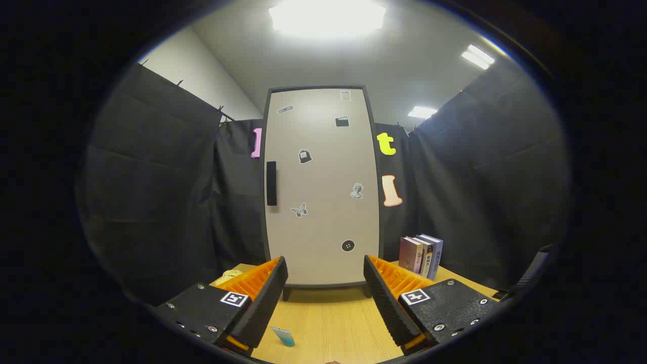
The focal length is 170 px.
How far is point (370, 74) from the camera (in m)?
1.909
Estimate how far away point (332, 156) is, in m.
0.483
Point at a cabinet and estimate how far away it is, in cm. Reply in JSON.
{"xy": [323, 182], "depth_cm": 47.5}
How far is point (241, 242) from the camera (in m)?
1.050
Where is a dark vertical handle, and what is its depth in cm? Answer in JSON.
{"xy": [271, 183], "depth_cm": 45.8}
